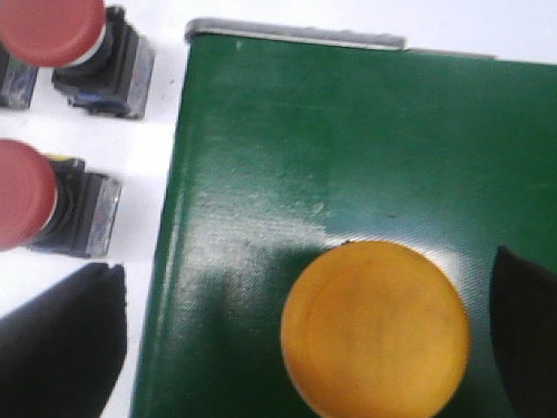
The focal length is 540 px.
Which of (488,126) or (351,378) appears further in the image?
(488,126)

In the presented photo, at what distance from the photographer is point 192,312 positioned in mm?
186

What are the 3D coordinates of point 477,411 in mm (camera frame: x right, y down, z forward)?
(64, 65, 178)

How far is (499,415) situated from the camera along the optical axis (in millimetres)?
177

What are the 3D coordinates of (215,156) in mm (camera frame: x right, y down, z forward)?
(-22, -18, 191)

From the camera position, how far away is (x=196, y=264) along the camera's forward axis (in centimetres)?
18.8

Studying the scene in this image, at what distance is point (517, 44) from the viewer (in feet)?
0.845

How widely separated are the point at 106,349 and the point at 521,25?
0.247 m

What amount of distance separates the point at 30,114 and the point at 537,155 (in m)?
0.227

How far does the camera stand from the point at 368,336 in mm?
110

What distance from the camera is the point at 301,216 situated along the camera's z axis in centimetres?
18.7

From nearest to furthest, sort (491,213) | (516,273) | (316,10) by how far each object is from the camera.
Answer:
(516,273) < (491,213) < (316,10)

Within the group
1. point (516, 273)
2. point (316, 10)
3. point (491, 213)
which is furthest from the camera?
point (316, 10)

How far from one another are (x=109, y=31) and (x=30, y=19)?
0.096ft

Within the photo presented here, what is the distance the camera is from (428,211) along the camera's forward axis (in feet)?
0.605

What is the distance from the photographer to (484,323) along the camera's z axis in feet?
0.590

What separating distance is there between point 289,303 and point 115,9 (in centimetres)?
16.7

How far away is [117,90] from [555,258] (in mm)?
181

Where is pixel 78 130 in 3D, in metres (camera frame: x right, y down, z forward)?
(-0.096, -0.038, 0.267)

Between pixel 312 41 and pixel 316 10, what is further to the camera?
pixel 316 10

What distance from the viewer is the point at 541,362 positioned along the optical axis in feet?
0.289

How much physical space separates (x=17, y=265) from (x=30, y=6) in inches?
4.84

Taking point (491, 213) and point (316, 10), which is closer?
point (491, 213)
